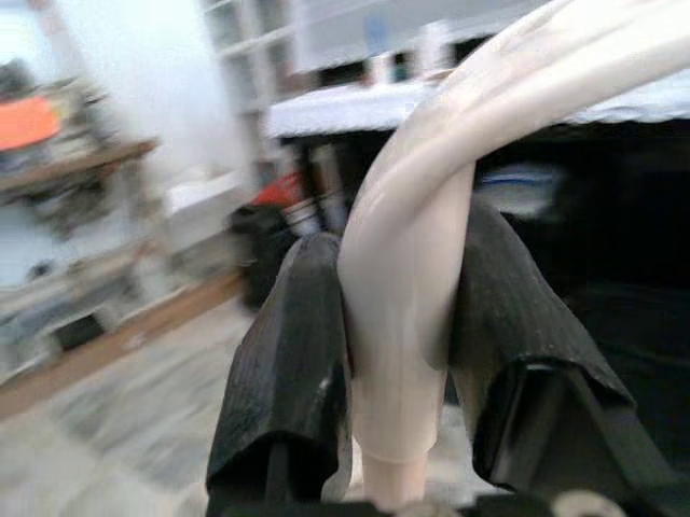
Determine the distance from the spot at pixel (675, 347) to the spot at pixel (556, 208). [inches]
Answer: approximately 14.0 inches
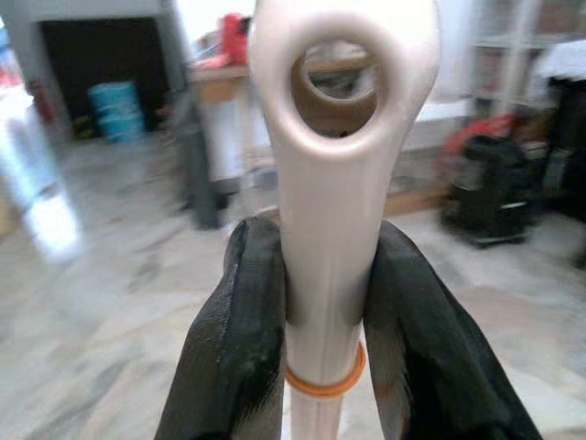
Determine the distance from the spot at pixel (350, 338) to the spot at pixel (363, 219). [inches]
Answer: approximately 1.5 inches
